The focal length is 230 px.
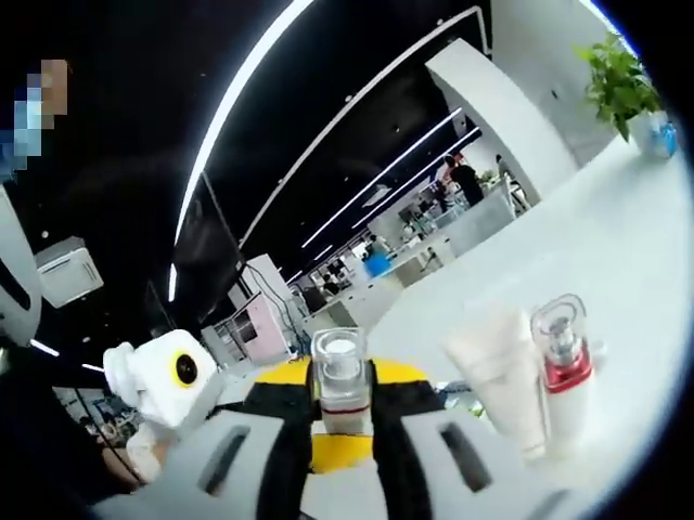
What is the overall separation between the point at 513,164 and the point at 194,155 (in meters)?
3.455

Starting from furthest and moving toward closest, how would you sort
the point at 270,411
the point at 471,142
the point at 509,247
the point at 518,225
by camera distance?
the point at 471,142 → the point at 518,225 → the point at 509,247 → the point at 270,411

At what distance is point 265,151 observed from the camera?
2.414 metres

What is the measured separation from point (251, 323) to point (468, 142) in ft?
18.432

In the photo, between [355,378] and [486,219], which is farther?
[486,219]

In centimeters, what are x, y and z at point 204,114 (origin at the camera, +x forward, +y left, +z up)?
(139.1, 118.8, 124.2)

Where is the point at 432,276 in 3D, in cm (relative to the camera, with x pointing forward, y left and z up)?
(108.8, -45.0, -9.1)

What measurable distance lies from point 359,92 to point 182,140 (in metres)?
1.968

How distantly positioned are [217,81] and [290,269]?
508.6cm

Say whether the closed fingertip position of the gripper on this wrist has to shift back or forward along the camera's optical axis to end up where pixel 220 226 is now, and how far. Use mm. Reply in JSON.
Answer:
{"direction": "forward", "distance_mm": 442}

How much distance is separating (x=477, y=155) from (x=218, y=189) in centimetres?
521.9

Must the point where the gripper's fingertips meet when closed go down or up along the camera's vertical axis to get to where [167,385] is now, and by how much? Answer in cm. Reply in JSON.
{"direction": "down", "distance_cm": 2.9}

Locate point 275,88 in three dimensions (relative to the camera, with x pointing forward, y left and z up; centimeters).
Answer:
(164.6, 63.5, 162.0)

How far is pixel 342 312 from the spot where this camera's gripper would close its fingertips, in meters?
3.900

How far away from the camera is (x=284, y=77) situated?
5.148 ft

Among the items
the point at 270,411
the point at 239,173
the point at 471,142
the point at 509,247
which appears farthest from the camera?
the point at 471,142

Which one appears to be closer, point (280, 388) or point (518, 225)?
point (280, 388)

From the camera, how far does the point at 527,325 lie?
9.6cm

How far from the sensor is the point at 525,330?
0.095 meters

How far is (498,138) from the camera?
6.033 feet

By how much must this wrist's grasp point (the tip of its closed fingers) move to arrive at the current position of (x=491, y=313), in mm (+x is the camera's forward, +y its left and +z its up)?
(288, -317, -66)

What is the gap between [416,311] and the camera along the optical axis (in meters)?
0.783

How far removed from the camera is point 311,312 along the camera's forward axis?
376.2 cm

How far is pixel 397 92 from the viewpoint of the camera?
2516 mm

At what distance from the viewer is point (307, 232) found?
213.35 inches

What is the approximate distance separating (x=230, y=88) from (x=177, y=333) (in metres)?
1.788

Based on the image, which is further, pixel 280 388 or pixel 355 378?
pixel 355 378
